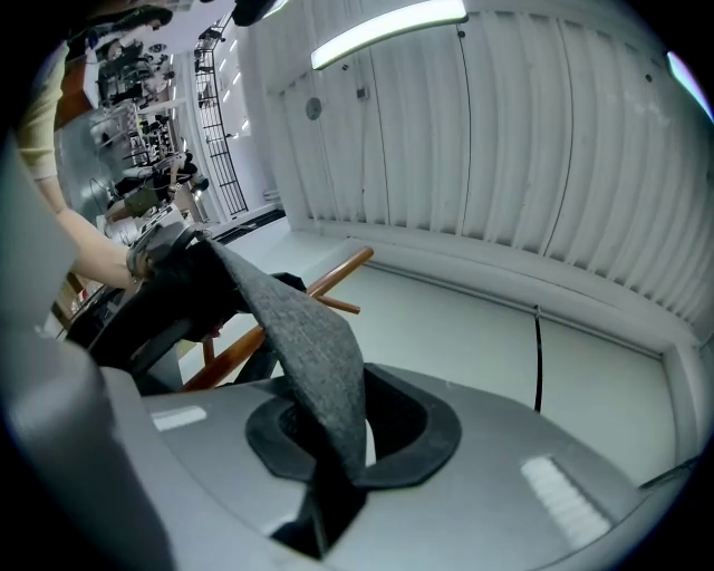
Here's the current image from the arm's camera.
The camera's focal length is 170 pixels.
Who is nearer to the camera, the spot at pixel (295, 236) or the spot at pixel (239, 193)?
Answer:
The spot at pixel (295, 236).
Who is nearer to the camera, the spot at pixel (491, 272) or the spot at pixel (391, 172)?
Answer:
The spot at pixel (491, 272).
Who is nearer to the camera, the spot at pixel (426, 274) or the spot at pixel (321, 166)?
Answer:
The spot at pixel (426, 274).
How far is the spot at pixel (253, 178) from me, looking through this camera in meters?
Answer:
5.93m.
